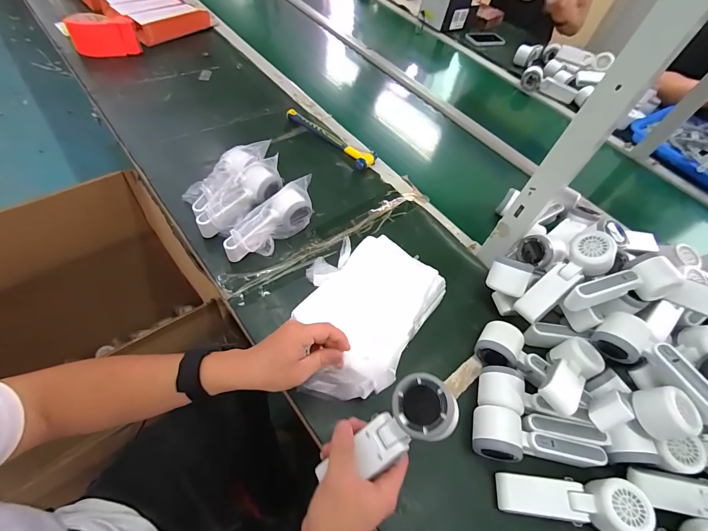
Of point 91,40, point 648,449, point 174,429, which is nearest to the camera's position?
point 648,449

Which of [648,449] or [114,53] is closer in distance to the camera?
[648,449]

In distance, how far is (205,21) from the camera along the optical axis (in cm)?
97.1

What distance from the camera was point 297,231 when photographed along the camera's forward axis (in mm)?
618

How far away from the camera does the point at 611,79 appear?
1.199ft

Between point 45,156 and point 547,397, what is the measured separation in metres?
2.23

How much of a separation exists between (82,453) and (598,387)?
2.920 ft

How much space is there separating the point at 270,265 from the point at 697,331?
67.1 centimetres

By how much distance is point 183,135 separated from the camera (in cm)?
74.0

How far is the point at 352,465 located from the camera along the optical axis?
0.33 metres

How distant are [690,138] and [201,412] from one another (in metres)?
1.41

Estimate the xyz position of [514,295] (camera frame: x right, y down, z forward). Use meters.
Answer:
(0.248, 0.046, 0.526)

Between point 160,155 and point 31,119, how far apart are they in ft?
5.66

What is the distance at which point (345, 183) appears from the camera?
0.71 m

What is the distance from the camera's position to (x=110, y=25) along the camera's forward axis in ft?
2.62

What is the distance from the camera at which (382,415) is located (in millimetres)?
351

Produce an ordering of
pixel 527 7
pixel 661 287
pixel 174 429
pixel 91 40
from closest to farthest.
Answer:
pixel 661 287 < pixel 174 429 < pixel 91 40 < pixel 527 7

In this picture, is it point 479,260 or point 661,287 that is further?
point 479,260

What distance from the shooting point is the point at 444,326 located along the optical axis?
23.42 inches

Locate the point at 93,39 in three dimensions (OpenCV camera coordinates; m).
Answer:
(-0.624, -0.542, 0.817)

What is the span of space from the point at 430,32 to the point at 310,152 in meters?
0.87

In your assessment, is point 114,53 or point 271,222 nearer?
point 271,222

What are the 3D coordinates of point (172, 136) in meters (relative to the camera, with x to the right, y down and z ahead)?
(-0.390, -0.277, 0.732)
